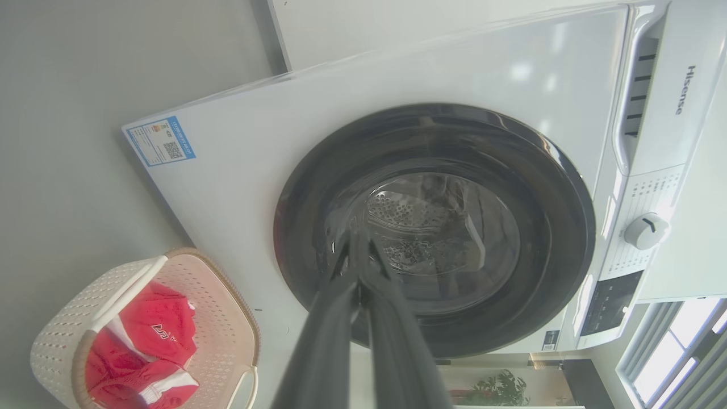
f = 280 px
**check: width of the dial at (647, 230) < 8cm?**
yes

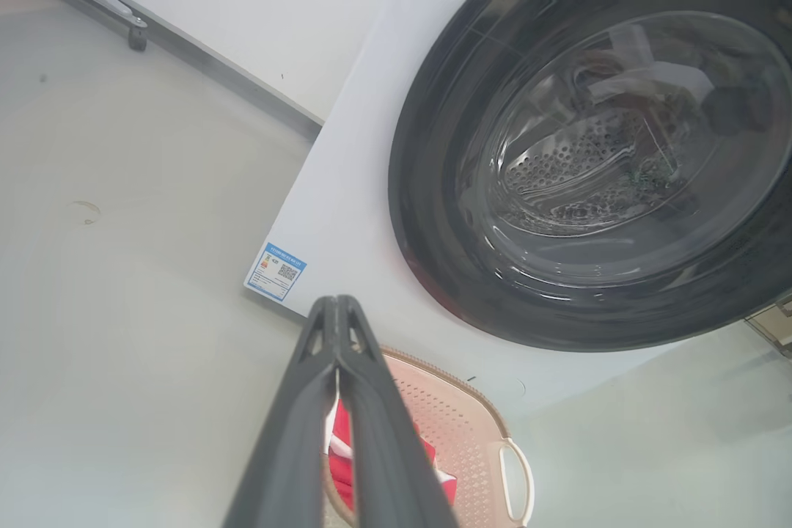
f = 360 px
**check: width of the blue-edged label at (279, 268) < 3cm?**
no

